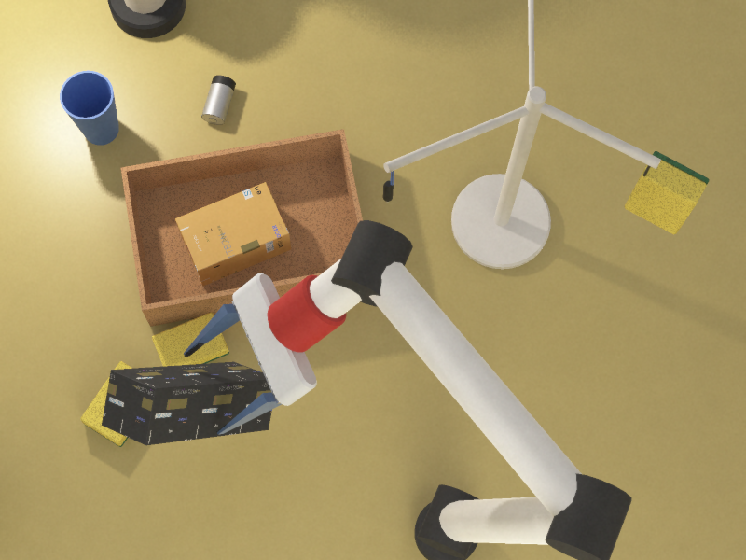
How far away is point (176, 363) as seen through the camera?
1.783 m

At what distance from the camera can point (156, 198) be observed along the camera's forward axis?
6.158 ft

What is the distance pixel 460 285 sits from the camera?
1846mm

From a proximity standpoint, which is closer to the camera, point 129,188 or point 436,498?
point 436,498

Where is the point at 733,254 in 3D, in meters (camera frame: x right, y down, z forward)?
(0.489, -0.035, 1.864)

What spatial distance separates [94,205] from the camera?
6.154ft

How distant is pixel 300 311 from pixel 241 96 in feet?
1.942

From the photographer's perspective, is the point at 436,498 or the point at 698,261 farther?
the point at 698,261

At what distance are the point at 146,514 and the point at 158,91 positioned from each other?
1.944 ft

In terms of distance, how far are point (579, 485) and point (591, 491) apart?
0.014m

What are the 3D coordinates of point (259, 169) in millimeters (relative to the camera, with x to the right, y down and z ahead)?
(-156, -152, 1890)

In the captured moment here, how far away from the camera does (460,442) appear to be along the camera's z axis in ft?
5.843

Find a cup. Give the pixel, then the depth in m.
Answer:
[89,102], 1.882 m

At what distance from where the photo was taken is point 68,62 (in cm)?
194.2

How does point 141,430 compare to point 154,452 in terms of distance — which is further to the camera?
point 154,452

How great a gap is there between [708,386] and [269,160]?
660 millimetres

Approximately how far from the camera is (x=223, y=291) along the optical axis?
176.2 centimetres

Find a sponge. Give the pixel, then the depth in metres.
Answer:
(180,340), 1.792 metres

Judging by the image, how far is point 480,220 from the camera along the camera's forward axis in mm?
1860
